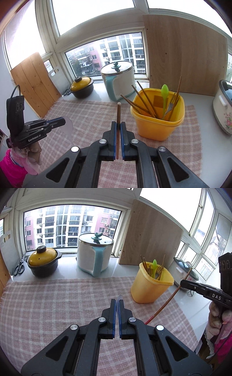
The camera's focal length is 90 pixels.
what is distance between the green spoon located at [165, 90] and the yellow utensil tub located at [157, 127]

roughly 0.112 meters

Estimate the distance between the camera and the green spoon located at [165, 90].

roughly 0.235 meters

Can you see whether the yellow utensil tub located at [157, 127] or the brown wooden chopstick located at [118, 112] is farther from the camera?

the yellow utensil tub

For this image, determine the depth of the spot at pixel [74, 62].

roughly 0.672 meters

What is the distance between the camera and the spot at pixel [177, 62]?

roughly 0.336 meters

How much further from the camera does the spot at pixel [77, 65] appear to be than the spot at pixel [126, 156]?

roughly 0.632 meters

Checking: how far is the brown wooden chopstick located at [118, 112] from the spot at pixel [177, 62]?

roughly 0.416 meters

